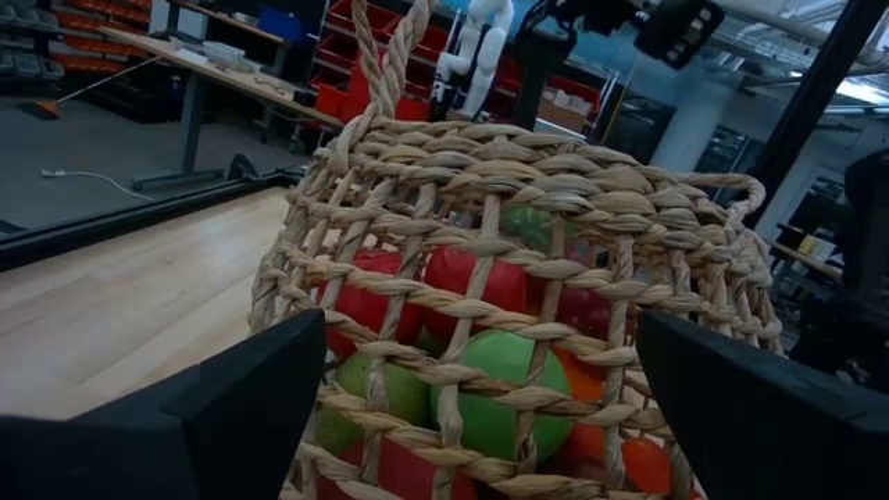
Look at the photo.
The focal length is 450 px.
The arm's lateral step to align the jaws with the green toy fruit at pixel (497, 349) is 0.7 centimeters right.
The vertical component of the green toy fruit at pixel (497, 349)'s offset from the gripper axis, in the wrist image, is 3.0 centimeters down.
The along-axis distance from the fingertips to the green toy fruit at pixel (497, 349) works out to 4.1 centimeters.
